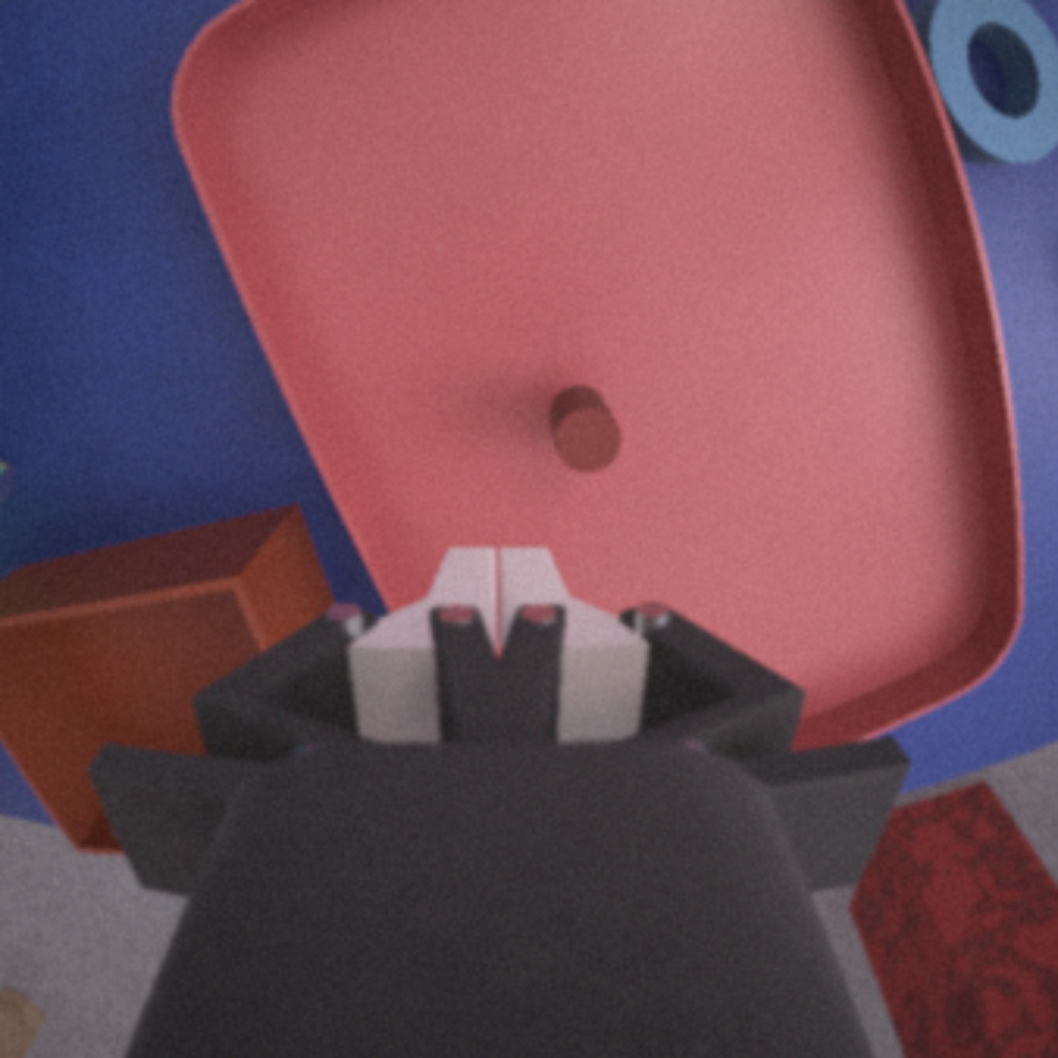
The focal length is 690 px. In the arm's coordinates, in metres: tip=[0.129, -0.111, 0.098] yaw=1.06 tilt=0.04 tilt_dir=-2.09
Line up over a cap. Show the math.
Cap: at (583, 430)
Going straight down, the gripper lands at: (507, 446)
Gap right in the image ~ 0.020 m
Gap up in the image ~ 0.013 m
Image right, in the arm's axes = (cos(yaw), sin(yaw)) = (cos(1.06), sin(1.06)) = (0.489, 0.872)
Image up, in the arm's axes = (-sin(yaw), cos(yaw)) = (-0.872, 0.489)
Move = gap right * image right + gap up * image up = 0.020 * (0.489, 0.872) + 0.013 * (-0.872, 0.489) = (-0.002, 0.024) m
New position = tip + move = (0.129, -0.111) + (-0.002, 0.024) = (0.127, -0.087) m
Distance to move = sqrt((-0.002)**2 + 0.024**2) = 0.024 m
Lined up before the move (within 0.02 m)? 0.024 >= 0.02, so no
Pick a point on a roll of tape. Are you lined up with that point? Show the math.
Roll of tape: at (1018, 64)
Going straight down, the gripper lands at: (507, 446)
Gap right in the image ~ 0.174 m
Gap up in the image ~ 0.133 m
Image right, in the arm's axes = (cos(yaw), sin(yaw)) = (cos(1.06), sin(1.06)) = (0.489, 0.872)
Image up, in the arm's axes = (-sin(yaw), cos(yaw)) = (-0.872, 0.489)
Move = gap right * image right + gap up * image up = 0.174 * (0.489, 0.872) + 0.133 * (-0.872, 0.489) = (-0.031, 0.217) m
New position = tip + move = (0.129, -0.111) + (-0.031, 0.217) = (0.098, 0.106) m
Distance to move = sqrt((-0.031)**2 + 0.217**2) = 0.219 m
Lined up (within 0.02 m)? 0.219 >= 0.02, so no
